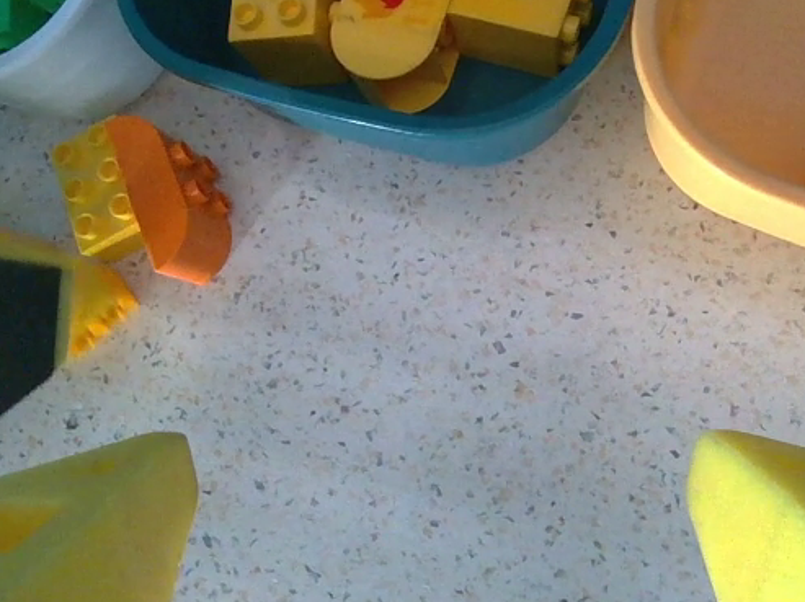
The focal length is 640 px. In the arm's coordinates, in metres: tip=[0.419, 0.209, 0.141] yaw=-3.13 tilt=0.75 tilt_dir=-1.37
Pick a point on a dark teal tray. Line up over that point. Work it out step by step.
Dark teal tray: at (397, 123)
Going straight down, the gripper lands at: (505, 430)
Error right in the picture ≈ -0.021 m
Error up in the picture ≈ 0.082 m
Picture right, in the arm's axes = (cos(yaw), sin(yaw)) = (cos(-3.13), sin(-3.13)) = (-1.000, -0.012)
Picture up, in the arm's axes = (-sin(yaw), cos(yaw)) = (0.012, -1.000)
Move = error right × picture right + error up × picture up = -0.021 × (-1.000, -0.012) + 0.082 × (0.012, -1.000) = (0.022, -0.082) m
Target = tip + move = (0.419, 0.209) + (0.022, -0.082) = (0.441, 0.127) m
Length of the move = √(0.022² + (-0.082)²) = 0.085 m
Lined up before moving (within 0.02 m)? 0.085 ≥ 0.02, so no
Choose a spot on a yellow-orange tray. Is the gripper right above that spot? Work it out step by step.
Yellow-orange tray: at (722, 172)
Going straight down, the gripper lands at: (505, 430)
Error right in the picture ≈ 0.060 m
Error up in the picture ≈ 0.062 m
Picture right, in the arm's axes = (cos(yaw), sin(yaw)) = (cos(-3.13), sin(-3.13)) = (-1.000, -0.012)
Picture up, in the arm's axes = (-sin(yaw), cos(yaw)) = (0.012, -1.000)
Move = error right × picture right + error up × picture up = 0.060 × (-1.000, -0.012) + 0.062 × (0.012, -1.000) = (-0.059, -0.063) m
Target = tip + move = (0.419, 0.209) + (-0.059, -0.063) = (0.360, 0.146) m
Length of the move = √((-0.059)² + (-0.063)²) = 0.086 m
Lined up (within 0.02 m)? 0.086 ≥ 0.02, so no
